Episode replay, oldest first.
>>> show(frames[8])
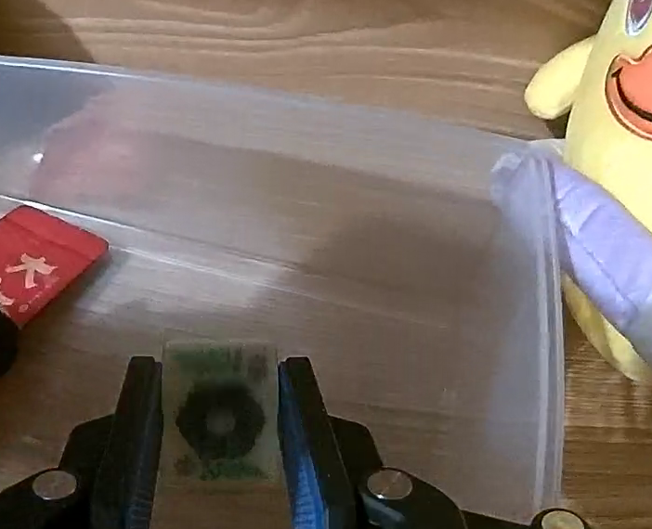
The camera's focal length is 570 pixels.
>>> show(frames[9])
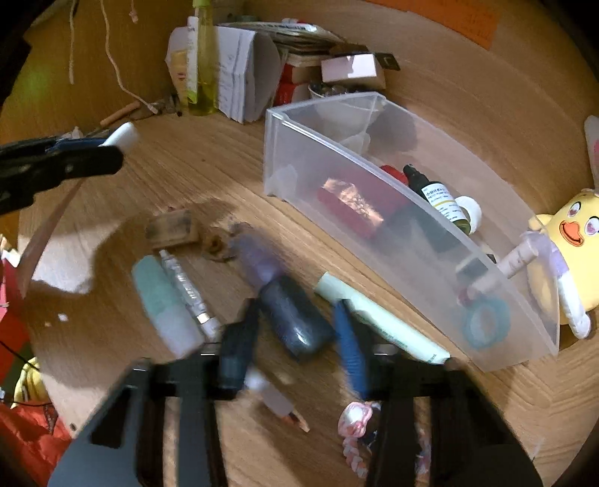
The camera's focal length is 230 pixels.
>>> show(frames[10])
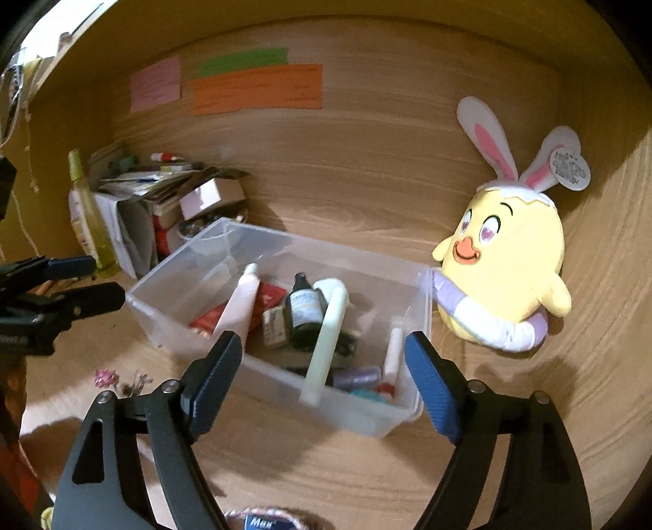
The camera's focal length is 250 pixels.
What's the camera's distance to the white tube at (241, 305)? Approx. 0.247 metres
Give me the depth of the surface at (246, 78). Approx. 0.264 metres
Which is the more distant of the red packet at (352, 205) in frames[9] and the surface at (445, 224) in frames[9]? The red packet at (352, 205) in frames[9]
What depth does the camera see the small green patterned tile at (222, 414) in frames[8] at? Approx. 0.119 metres
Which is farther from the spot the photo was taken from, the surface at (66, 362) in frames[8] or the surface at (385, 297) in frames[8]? The surface at (385, 297) in frames[8]
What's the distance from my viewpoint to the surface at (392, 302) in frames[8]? Approx. 0.212 metres
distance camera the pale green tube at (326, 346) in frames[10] Approx. 0.196 metres
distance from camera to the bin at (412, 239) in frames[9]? Approx. 0.121 metres
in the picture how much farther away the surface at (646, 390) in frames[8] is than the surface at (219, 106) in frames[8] Approx. 0.028 metres
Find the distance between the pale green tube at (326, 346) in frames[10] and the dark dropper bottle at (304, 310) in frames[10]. Approx. 0.047 metres
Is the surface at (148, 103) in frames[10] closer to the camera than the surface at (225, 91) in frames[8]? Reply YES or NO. NO
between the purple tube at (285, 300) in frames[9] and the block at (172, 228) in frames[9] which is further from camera The block
